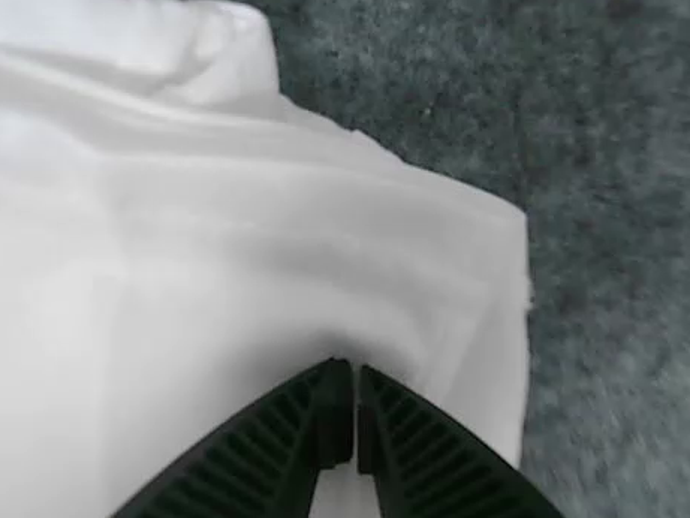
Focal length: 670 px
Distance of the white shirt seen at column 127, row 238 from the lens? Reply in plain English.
Seen from the camera, the white shirt seen at column 127, row 238 lies at a depth of 12.2 cm.
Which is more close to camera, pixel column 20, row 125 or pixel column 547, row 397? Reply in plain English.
Of pixel column 547, row 397 and pixel column 20, row 125, the one nearer the lens is pixel column 20, row 125.
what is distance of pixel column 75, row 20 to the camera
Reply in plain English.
Pixel column 75, row 20 is at a depth of 11.5 cm.
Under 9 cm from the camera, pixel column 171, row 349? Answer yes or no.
No
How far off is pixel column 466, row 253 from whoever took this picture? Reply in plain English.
From where the picture was taken, pixel column 466, row 253 is about 12.8 cm away.
